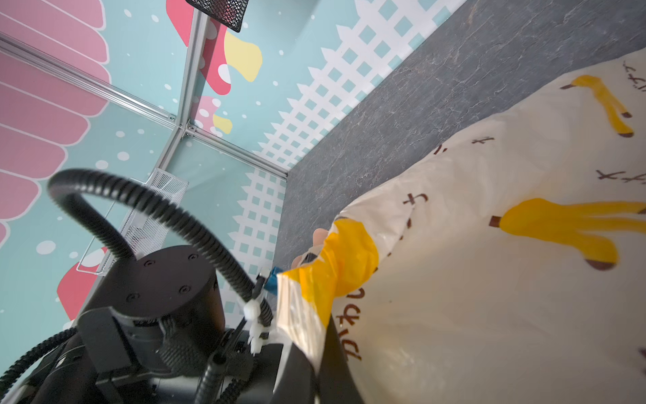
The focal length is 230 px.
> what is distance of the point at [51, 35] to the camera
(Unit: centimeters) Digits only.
56.6
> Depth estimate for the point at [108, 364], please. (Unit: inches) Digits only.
5.8
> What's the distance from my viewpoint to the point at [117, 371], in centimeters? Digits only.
15.0
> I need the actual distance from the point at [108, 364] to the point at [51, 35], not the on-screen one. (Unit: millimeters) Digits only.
875
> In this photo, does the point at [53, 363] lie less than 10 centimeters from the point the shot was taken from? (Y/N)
N
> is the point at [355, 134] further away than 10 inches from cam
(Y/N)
Y
